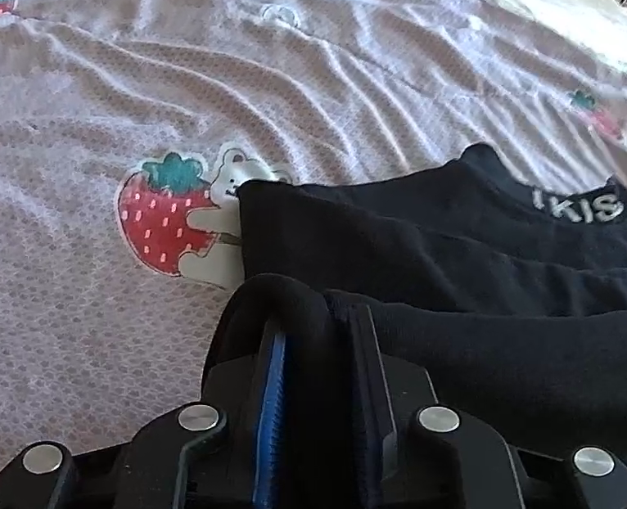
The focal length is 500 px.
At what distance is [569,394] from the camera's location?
161mm

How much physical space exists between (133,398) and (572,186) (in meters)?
0.319

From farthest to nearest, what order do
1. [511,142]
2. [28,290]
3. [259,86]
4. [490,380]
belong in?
[511,142] > [259,86] > [28,290] > [490,380]

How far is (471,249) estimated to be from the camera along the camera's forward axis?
22.7 cm

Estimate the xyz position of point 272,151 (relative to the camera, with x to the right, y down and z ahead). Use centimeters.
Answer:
(-2.2, -5.5, 26.7)

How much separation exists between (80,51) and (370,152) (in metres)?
0.209

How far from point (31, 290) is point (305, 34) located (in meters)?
0.270

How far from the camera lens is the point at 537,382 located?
0.524 ft

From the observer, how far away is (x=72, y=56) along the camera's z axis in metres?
0.291

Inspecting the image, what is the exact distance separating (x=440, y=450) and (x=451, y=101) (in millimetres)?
327

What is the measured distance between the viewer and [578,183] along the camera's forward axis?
1.110ft

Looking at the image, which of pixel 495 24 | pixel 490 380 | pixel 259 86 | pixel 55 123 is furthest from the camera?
pixel 495 24

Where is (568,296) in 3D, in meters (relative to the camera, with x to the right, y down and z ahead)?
(0.127, 0.024, 0.229)

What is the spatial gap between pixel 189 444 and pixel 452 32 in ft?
1.442

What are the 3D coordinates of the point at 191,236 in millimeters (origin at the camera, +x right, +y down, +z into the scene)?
(-55, -7, 224)

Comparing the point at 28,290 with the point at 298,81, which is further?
the point at 298,81

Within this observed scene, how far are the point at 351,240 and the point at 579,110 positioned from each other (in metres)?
0.337

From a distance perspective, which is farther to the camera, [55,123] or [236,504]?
[55,123]

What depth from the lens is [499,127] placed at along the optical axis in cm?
35.1

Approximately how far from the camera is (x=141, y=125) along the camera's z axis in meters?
0.256

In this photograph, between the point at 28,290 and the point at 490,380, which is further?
the point at 28,290

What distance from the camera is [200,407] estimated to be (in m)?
0.081

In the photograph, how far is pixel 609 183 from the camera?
31.2 cm
